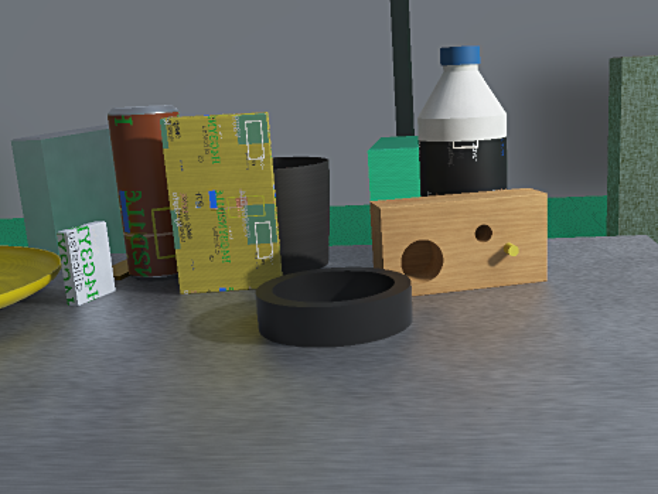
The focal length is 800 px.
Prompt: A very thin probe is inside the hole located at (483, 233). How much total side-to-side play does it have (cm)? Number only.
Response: 1.3

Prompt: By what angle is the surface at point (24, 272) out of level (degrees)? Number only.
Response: 19

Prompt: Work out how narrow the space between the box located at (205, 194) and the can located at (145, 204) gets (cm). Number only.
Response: 2.8

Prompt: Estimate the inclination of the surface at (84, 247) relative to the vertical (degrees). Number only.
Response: 0

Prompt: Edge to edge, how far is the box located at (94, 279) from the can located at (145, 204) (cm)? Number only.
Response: 2.8

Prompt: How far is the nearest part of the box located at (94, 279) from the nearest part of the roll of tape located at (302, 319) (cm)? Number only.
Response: 15.2

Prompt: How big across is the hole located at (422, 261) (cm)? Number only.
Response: 3.0

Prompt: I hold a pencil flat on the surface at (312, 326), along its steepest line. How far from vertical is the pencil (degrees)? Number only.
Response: 0

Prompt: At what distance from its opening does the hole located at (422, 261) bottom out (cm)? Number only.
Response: 2.8

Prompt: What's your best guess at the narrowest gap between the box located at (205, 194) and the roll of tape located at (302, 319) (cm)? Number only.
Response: 5.7

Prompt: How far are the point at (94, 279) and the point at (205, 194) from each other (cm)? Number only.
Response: 10.5

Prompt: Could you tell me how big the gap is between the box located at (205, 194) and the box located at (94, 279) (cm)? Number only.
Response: 5.2

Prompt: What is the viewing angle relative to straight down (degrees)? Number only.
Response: 78

